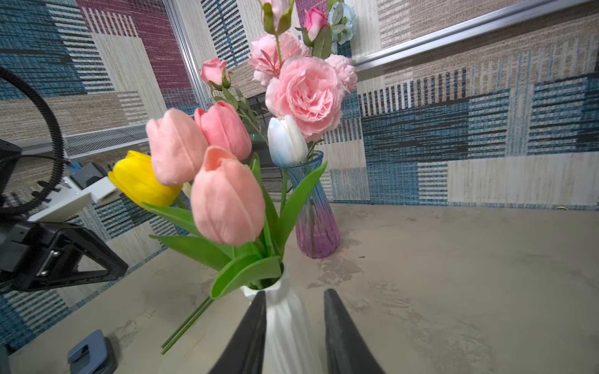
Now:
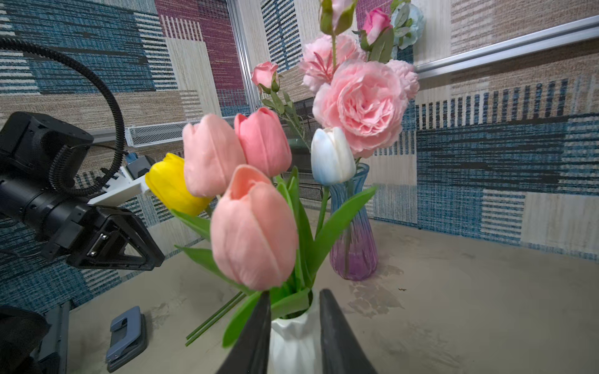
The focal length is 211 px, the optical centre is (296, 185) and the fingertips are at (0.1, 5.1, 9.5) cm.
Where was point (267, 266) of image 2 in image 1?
[242, 221]
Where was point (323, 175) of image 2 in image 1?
[280, 157]
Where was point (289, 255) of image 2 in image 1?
[258, 213]
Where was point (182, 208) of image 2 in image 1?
[152, 200]
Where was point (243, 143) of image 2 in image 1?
[206, 134]
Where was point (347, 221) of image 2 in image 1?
[306, 196]
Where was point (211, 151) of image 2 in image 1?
[177, 142]
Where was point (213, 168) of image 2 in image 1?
[181, 157]
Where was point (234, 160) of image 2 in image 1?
[199, 149]
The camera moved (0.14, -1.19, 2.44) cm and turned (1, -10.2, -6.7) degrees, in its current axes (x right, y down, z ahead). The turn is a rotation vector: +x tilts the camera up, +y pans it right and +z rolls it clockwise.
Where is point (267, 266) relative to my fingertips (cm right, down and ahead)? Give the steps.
Match in image 1: (242, 221)
Lens distortion: small
With the camera's turn undone = (242, 221) rotated by (-1, 10.2, 6.7) degrees = (277, 219)
Parallax in y = 219 - 266 = -47 px
Pixels from centre = 219 - 185 = 34 px
Depth = (focal length * move down - pixels from centre * move ahead) / parallax = (211 * (-1.19) - 34 * 2.44) / (-47) = (-251.09 - 82.96) / (-47) = -334.05 / (-47) = 7.1 cm
Right of the camera = (x - centre x) * depth / focal length = (267 - 296) * 7.1 / 211 = -1.0 cm
Down from the camera = (y - centre y) * depth / focal length = (266 - 185) * 7.1 / 211 = 2.7 cm
From the fingertips = (right, down, depth) - fingertips = (-1.0, 2.7, 7.1) - (0.1, 5.1, 9.5) = (-1.1, -2.4, -2.4) cm
Between the fingers? no
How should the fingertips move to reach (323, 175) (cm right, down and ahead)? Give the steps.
Match in image 1: (280, 157)
Lens distortion: small, but non-square pixels can throw off triangulation
Depth: about 16.3 cm
Right of the camera = (x - centre x) * depth / focal length = (323 - 296) * 16.3 / 211 = 2.1 cm
Down from the camera = (y - centre y) * depth / focal length = (175 - 185) * 16.3 / 211 = -0.8 cm
From the fingertips = (right, down, depth) - fingertips = (2.1, -0.8, 16.3) - (0.1, 5.1, 9.5) = (2.0, -5.9, 6.8) cm
Between the fingers? no
